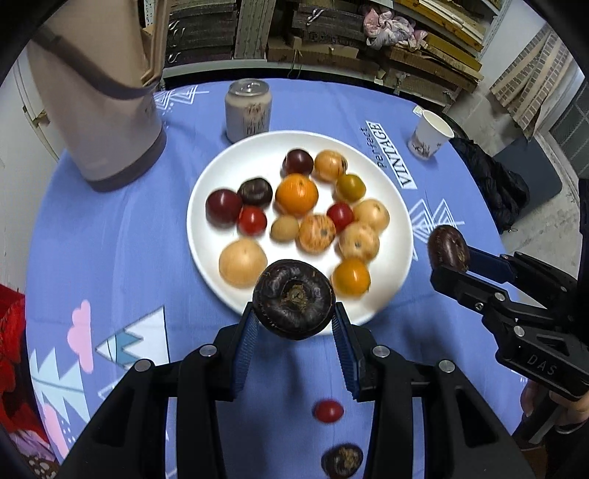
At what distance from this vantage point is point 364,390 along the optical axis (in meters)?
0.064

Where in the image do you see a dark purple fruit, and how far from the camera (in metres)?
(293, 299), 0.108 metres

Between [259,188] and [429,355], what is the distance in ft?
0.945

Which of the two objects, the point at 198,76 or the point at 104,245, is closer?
the point at 104,245

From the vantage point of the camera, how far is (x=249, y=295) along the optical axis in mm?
209

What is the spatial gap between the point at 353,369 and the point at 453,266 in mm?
100

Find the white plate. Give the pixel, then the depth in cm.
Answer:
(206, 254), 20.7 cm

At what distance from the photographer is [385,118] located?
0.402 meters

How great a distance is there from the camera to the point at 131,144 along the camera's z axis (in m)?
0.214

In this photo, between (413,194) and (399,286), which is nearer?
(399,286)

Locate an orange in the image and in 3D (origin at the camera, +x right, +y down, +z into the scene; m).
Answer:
(296, 194), at (0.001, -0.058, 0.230)

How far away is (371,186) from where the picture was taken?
28.7 cm

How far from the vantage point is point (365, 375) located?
69 mm

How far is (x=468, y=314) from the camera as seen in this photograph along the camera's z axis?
0.256 m

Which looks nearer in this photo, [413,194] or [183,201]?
[183,201]

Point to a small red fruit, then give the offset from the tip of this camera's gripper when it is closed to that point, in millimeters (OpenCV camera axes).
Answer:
(328, 411), offset (31, 116, 42)

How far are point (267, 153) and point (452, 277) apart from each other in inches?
10.15

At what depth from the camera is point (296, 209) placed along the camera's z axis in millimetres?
235

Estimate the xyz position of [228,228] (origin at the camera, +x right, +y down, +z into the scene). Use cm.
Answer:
(-7.3, -2.4, 23.7)

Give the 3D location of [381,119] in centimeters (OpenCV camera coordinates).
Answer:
(18.0, -27.5, 39.5)

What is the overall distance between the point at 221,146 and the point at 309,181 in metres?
0.158
